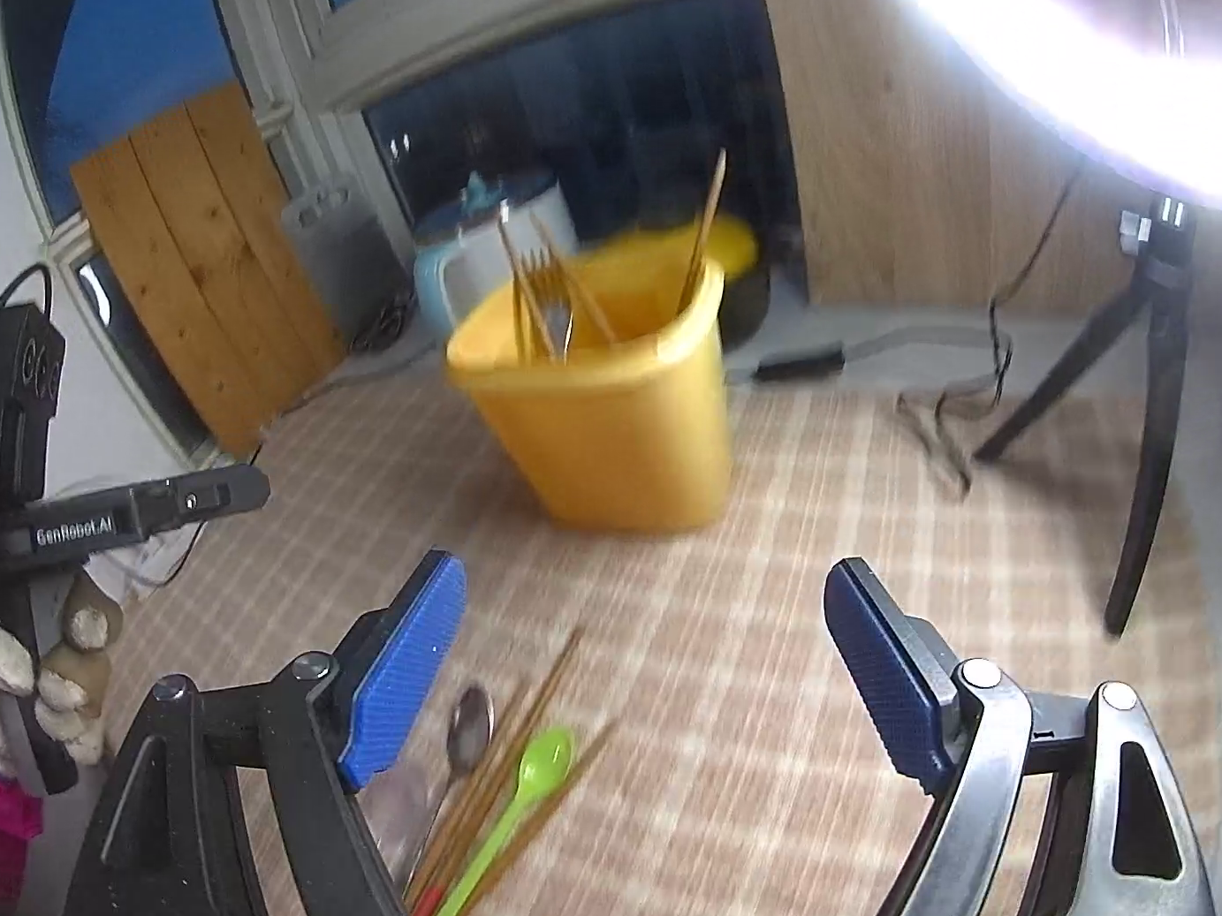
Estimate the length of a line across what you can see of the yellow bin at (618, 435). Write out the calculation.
Actual size ≈ 16.9 cm
Opposite edges: (581, 259), (594, 528)
Size in pixels = sqrt((594 - 581)^2 + (528 - 259)^2) = 269 px
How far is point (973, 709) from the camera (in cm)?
6.0
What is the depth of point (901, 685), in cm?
7.1
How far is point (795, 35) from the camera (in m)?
0.36
